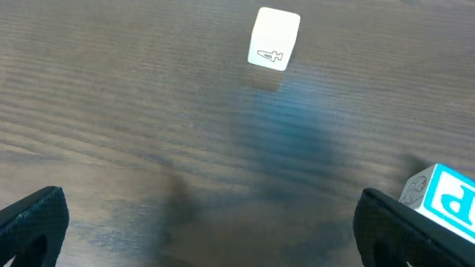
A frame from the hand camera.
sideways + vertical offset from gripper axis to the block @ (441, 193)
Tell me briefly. You'd move 0.119m to the right and 0.043m down.
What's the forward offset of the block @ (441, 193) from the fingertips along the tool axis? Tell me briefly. That'd be 0.049m.
